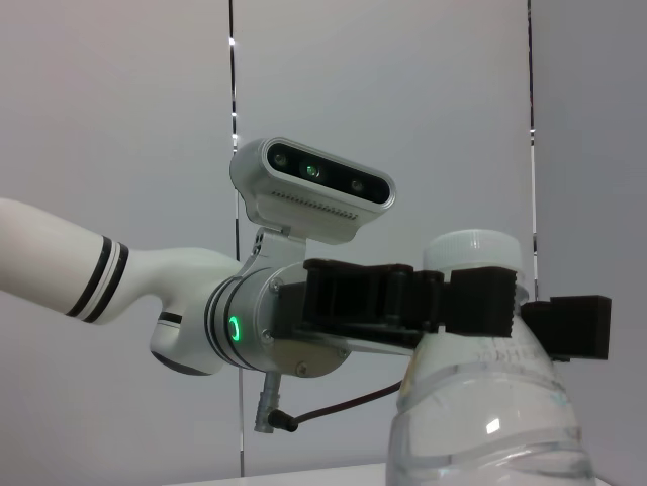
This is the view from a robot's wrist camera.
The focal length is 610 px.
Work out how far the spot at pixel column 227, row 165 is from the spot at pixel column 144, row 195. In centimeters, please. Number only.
10.8
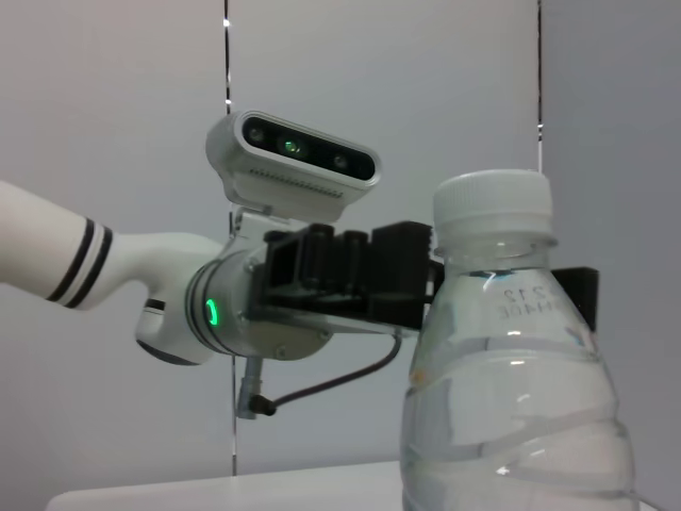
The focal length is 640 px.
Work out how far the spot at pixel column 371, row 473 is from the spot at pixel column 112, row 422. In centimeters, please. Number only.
30.6
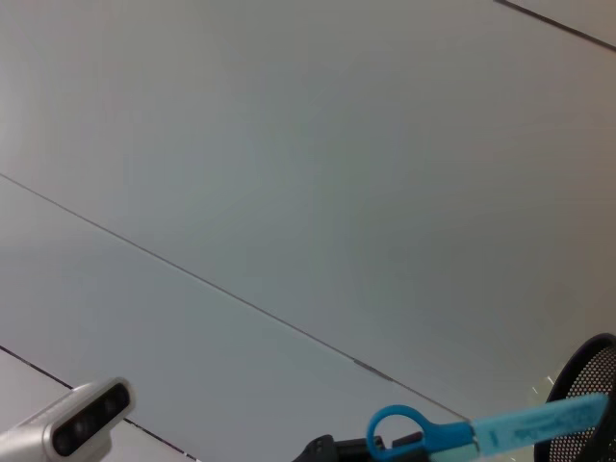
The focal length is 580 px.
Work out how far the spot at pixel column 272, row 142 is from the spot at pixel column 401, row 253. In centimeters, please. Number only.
15.8
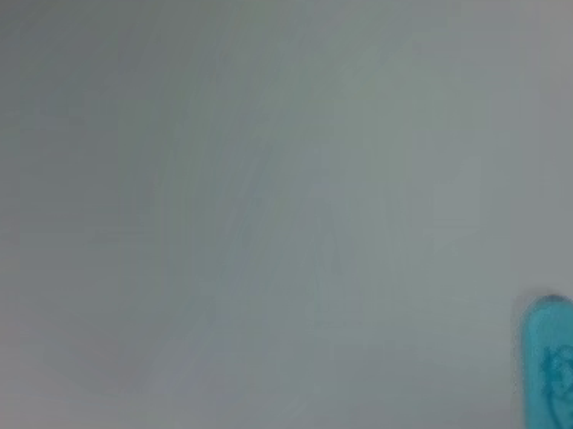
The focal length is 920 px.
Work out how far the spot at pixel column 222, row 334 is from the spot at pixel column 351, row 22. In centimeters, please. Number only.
7.5
